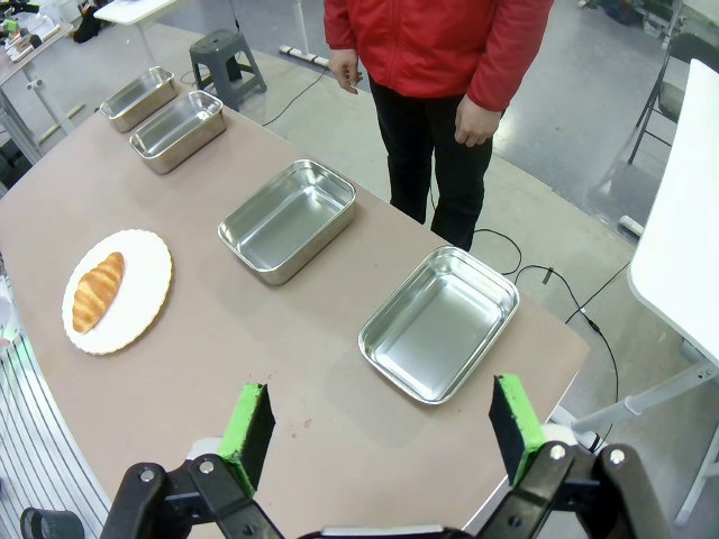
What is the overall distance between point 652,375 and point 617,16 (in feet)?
11.700

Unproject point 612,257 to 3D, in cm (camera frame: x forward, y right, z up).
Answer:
(153.8, 110.4, 8.7)

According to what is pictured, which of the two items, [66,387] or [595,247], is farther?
[595,247]

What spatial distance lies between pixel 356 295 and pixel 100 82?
11.756 feet

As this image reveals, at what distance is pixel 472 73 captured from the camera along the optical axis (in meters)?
0.712

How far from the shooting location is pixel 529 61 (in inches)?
24.64

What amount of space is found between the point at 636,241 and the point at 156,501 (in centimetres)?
200.2

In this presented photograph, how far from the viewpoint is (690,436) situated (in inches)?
43.19

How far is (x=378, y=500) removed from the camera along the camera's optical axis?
1.350 ft

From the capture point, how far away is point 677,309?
19.44 inches

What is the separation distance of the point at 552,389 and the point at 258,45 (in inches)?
118.80

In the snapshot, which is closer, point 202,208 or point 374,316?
point 374,316

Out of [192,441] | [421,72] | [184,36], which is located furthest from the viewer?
[184,36]

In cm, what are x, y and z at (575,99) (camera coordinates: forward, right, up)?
(208.8, 132.6, 109.7)

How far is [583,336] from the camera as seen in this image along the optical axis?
54.05 inches

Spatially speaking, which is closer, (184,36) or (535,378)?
(535,378)

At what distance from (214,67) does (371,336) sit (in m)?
2.047

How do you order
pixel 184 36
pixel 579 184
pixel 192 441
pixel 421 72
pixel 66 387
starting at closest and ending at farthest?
pixel 192 441, pixel 66 387, pixel 421 72, pixel 579 184, pixel 184 36

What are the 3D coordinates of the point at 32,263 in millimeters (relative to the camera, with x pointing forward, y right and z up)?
(629, -664, 29)

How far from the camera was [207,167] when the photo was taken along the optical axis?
27.40 inches

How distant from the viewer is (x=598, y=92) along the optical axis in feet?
6.980

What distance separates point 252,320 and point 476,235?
1.293 metres

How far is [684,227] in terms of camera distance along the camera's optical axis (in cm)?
56.6
